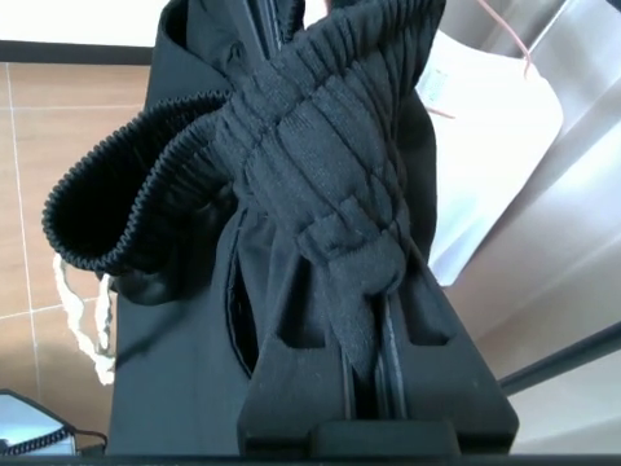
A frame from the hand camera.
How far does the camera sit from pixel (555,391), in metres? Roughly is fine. About 0.72 m.
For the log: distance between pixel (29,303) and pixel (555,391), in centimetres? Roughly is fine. About 127 cm.
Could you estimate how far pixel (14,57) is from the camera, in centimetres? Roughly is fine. About 159 cm.
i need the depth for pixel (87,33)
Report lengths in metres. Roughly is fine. About 1.63 m.
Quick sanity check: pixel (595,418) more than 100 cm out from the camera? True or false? False.
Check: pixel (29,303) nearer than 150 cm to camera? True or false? True.
